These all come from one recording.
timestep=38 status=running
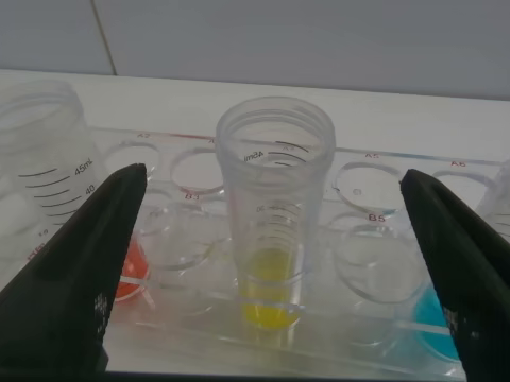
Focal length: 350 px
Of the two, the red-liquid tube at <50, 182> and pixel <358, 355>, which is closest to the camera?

The red-liquid tube at <50, 182>

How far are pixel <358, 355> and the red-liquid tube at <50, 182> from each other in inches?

About 6.0 in

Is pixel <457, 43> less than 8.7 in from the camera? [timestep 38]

Nope

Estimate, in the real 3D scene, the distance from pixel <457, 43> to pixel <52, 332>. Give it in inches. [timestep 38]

About 13.3 in

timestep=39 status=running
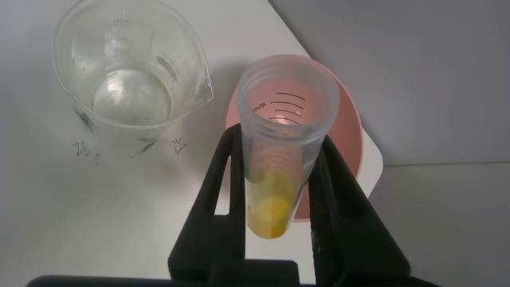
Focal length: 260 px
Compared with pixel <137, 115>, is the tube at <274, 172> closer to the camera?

Yep

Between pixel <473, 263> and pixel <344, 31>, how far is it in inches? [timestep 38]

About 10.3 in

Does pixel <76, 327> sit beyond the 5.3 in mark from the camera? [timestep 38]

Nope

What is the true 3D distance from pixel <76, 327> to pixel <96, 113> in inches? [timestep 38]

About 11.1 in

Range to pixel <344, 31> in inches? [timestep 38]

About 11.6 in

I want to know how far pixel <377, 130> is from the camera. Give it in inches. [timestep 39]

About 14.4 in

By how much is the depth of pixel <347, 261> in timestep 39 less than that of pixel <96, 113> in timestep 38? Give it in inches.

9.7 in

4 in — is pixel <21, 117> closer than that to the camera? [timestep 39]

Nope

